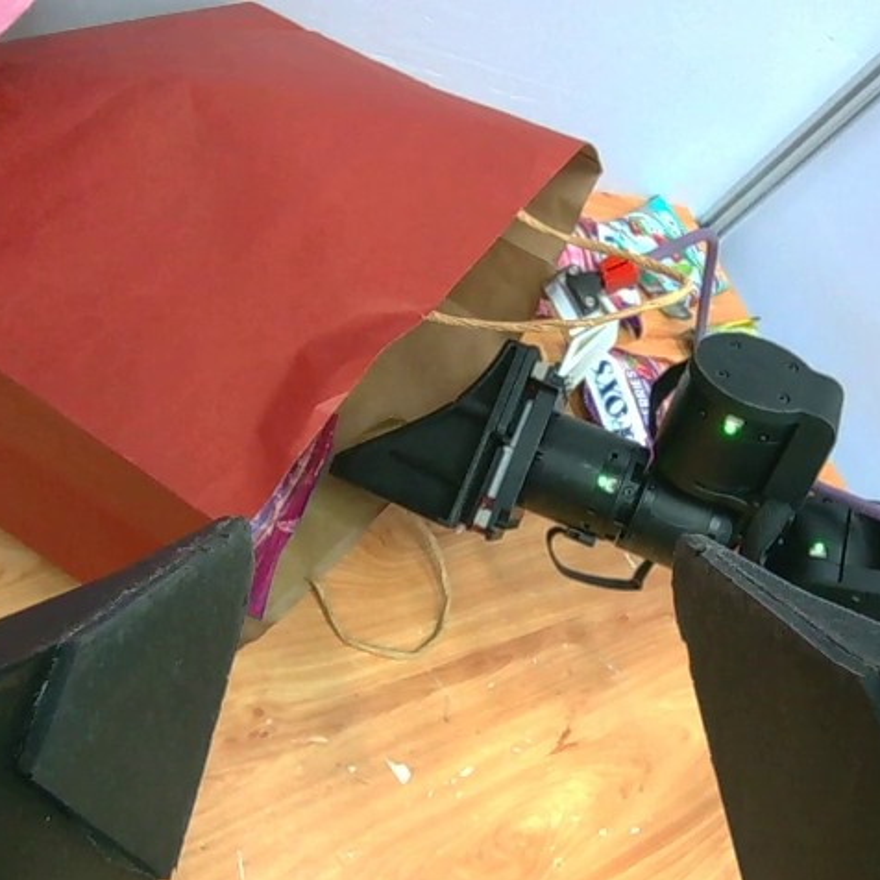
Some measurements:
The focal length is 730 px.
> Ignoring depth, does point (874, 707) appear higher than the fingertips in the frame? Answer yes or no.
No
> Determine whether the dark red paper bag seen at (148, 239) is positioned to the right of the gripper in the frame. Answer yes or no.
No
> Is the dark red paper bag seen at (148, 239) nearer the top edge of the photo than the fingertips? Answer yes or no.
Yes
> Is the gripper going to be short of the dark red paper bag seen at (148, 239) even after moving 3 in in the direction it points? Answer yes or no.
Yes
